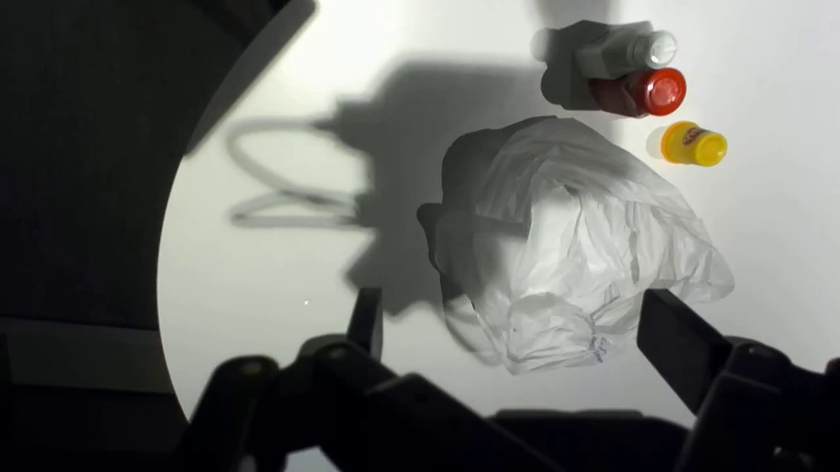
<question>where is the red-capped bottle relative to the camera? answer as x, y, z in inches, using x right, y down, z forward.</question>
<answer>8.4, -5.5, 18.2</answer>
